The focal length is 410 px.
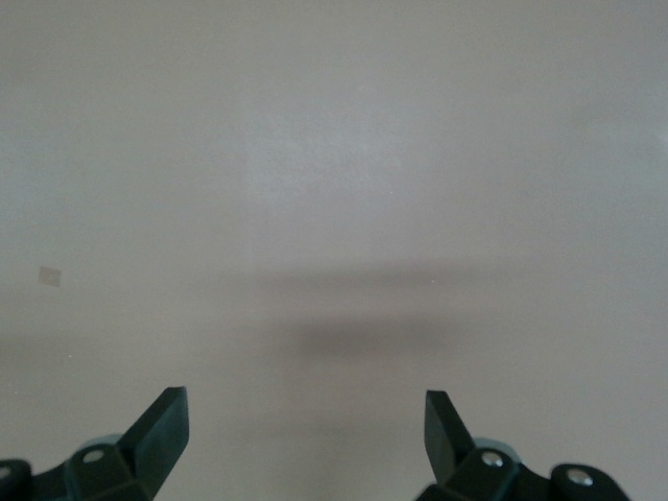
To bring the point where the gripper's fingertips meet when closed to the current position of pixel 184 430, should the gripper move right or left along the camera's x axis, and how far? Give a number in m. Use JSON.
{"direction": "left", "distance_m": 0.046}

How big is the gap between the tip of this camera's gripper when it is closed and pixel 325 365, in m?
0.413

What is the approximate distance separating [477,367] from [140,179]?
529 mm

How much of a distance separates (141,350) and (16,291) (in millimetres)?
191

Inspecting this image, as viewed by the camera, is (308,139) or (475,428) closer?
(308,139)

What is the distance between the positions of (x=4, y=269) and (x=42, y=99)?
0.238 metres

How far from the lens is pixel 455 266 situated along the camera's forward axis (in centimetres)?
54.8

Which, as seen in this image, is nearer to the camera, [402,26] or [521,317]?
[402,26]

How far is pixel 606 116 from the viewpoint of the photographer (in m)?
0.523

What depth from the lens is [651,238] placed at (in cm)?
54.1

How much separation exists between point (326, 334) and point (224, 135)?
30.1 cm

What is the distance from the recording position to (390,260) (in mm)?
548

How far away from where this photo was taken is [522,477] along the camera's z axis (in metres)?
0.101

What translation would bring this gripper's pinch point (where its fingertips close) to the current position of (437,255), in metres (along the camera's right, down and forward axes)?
(0.148, -0.056, 0.383)

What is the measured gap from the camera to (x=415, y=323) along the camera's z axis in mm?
557

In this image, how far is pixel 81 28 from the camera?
1.698 feet

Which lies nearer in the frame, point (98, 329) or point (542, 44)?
point (542, 44)

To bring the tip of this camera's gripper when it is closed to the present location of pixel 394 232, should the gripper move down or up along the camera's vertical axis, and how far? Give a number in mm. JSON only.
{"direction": "up", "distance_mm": 86}

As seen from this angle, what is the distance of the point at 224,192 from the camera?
540 millimetres

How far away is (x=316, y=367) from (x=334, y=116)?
34.3 cm

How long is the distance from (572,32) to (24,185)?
2.460ft

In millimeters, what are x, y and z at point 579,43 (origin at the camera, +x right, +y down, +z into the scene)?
(312, -268, 513)

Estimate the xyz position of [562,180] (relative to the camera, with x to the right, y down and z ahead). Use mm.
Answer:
(300, -96, 534)

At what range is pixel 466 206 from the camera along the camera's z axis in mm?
539

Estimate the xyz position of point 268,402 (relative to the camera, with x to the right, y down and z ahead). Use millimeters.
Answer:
(-96, 214, 572)
